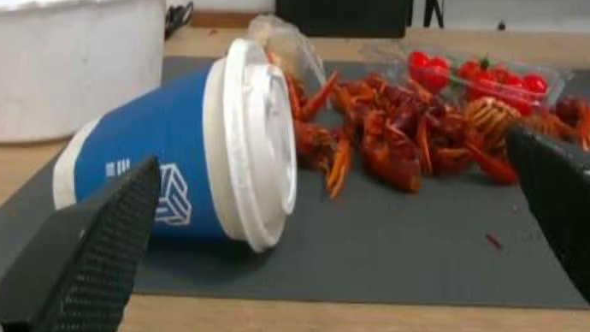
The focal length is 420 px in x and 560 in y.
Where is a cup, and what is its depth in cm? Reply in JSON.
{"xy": [175, 164], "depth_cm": 20.4}
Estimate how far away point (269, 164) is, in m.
0.20
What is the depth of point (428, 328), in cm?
19.4
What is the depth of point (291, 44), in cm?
43.9
